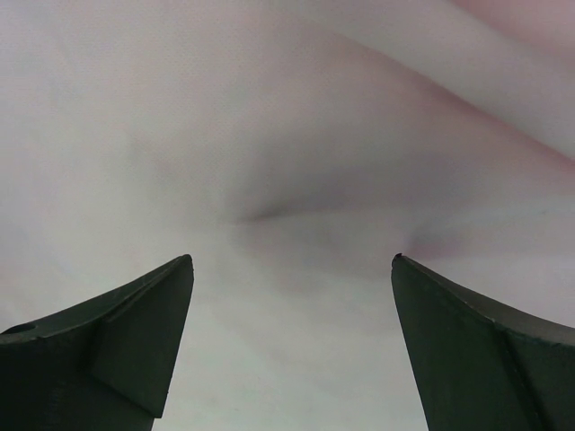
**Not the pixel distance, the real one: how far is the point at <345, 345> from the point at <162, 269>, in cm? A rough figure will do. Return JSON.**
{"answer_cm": 11}

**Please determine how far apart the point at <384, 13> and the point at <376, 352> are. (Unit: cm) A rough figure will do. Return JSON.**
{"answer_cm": 16}

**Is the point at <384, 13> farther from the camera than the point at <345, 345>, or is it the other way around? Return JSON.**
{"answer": "point at <345, 345>"}

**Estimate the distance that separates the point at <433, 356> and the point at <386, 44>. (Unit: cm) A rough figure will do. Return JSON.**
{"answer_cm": 10}

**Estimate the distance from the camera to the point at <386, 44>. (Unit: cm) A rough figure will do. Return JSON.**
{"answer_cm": 12}

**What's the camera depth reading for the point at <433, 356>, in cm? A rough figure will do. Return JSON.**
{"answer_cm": 10}

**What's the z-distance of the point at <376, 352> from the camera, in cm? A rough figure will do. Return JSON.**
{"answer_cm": 19}

